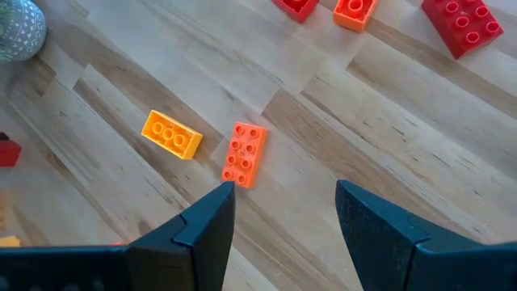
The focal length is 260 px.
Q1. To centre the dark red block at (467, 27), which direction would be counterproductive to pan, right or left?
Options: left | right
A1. left

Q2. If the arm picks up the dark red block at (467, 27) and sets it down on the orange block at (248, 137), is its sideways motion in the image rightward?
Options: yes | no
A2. no

